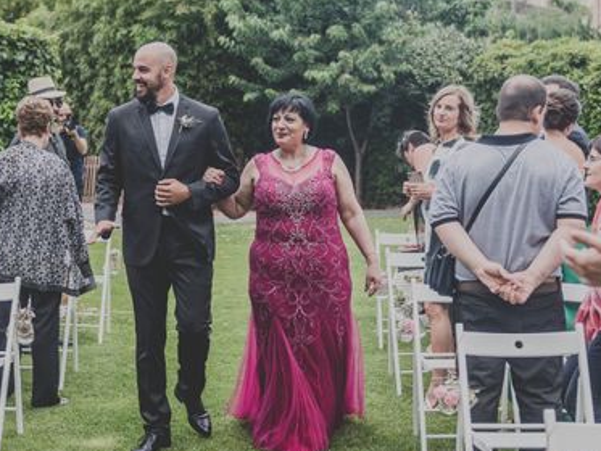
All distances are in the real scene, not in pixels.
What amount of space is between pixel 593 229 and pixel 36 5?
28.6 meters

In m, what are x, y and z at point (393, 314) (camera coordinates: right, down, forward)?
(0.74, 0.71, 8.51)

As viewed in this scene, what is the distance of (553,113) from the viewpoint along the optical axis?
265 inches

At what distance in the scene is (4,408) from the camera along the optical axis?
6.70 metres

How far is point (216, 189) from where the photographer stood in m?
6.68

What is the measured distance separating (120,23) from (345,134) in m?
6.19

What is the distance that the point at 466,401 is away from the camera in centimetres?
510

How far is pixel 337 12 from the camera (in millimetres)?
25421

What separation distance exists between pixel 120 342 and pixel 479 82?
15586mm

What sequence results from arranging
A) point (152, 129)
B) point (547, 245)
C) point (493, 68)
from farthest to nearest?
point (493, 68), point (152, 129), point (547, 245)

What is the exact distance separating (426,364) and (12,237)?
3.29 meters

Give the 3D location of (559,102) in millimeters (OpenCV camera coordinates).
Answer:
(1609, -767, 6723)

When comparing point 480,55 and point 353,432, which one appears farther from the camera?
point 480,55

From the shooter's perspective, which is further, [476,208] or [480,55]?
[480,55]

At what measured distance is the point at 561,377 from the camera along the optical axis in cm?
547

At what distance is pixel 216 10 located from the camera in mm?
25282

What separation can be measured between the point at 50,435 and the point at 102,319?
3.26m

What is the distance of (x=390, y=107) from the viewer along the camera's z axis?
85.7ft

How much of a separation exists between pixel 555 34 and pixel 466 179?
124 feet

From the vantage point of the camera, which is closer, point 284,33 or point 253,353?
point 253,353

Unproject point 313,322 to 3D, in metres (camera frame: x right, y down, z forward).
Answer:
(0.08, 0.62, 6.84)

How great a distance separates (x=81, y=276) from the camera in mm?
8306

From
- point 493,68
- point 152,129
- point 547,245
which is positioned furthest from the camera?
point 493,68
